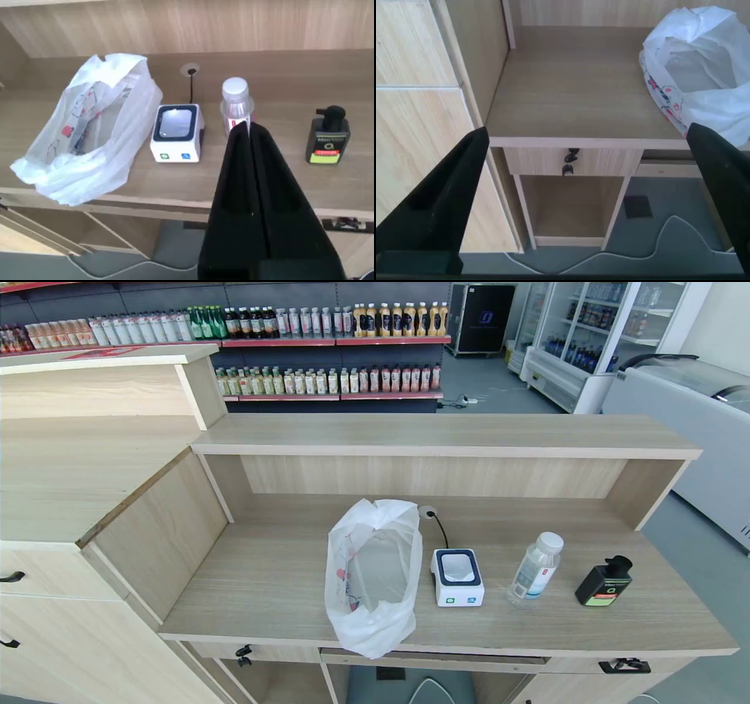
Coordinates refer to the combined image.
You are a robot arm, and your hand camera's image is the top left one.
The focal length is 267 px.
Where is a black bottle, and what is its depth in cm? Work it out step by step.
Pixel: (326, 138)
Edges: (310, 131), (349, 139)
Span in pixels = √((349 - 310)² + (139 - 131)²) = 40 px
Actual span ≈ 6.5 cm
Distance = focal length · actual span / span in pixels = 267 · 6.5 / 40 = 43.4 cm
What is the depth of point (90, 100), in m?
0.655
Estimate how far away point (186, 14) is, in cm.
69.8
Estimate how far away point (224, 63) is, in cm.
74.4
